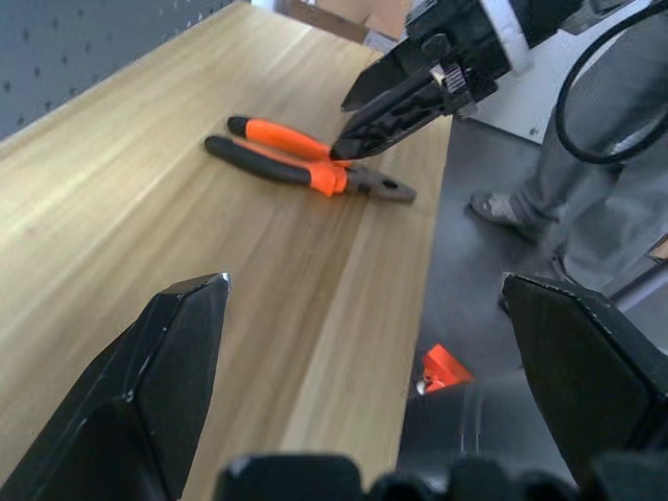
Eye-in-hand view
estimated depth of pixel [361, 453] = 7.1 in
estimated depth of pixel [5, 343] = 6.9 in
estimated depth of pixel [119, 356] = 2.6 in
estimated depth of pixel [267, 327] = 8.2 in
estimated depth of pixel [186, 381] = 2.9 in
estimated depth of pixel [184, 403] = 2.9 in
